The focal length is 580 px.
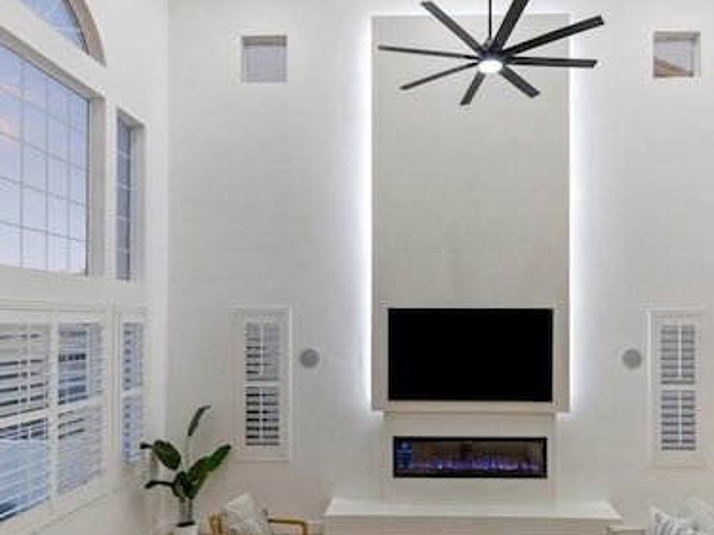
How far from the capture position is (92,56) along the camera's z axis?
561 cm

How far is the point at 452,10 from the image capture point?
21.6 ft

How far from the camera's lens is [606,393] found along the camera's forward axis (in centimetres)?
610

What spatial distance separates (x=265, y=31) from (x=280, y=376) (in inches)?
153

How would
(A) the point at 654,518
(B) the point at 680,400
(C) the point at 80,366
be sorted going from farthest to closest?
(B) the point at 680,400, (C) the point at 80,366, (A) the point at 654,518

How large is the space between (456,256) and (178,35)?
4.01m

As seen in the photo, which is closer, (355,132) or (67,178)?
(67,178)

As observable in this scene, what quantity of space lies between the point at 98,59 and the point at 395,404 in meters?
4.32

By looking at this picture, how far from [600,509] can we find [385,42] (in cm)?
553

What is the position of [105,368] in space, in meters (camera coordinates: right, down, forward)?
(-2.20, 0.91, 5.34)

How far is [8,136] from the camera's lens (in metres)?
4.56

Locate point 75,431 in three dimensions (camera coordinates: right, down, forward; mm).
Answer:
(-2256, 1339, 4855)

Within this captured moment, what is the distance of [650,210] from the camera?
6191 mm

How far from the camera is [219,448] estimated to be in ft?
20.8

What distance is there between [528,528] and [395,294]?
2777mm

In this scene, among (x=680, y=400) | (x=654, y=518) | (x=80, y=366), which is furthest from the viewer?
(x=680, y=400)

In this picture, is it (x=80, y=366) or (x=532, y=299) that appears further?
(x=532, y=299)

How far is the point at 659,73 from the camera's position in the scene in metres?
6.39

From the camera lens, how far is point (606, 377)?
6.12m

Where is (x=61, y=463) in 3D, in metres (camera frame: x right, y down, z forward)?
(-2.28, 1.54, 4.68)

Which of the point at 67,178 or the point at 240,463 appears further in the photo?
the point at 240,463

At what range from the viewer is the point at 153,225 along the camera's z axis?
21.3 feet

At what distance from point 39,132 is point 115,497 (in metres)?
3.23
